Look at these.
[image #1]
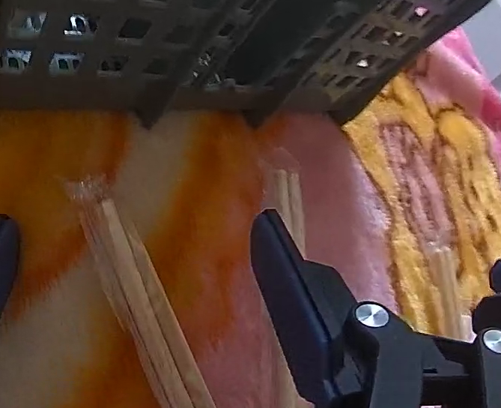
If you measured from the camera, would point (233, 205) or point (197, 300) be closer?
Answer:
Point (197, 300)
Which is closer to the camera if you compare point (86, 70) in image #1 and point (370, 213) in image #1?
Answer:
Point (86, 70) in image #1
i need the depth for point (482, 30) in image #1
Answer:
652 millimetres
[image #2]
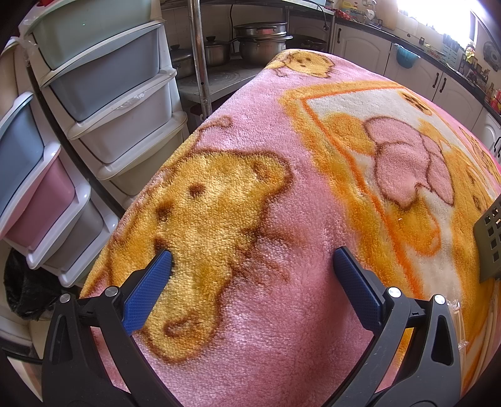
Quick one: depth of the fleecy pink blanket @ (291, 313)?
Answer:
86 millimetres
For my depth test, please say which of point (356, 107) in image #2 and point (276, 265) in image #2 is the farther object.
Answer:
Point (356, 107) in image #2
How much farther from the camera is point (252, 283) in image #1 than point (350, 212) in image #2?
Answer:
31 millimetres
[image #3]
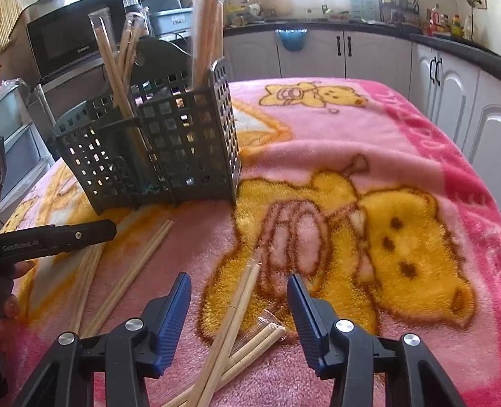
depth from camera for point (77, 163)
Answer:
202 millimetres
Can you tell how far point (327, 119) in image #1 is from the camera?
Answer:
213 millimetres
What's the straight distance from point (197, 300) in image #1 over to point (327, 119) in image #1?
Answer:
115 millimetres
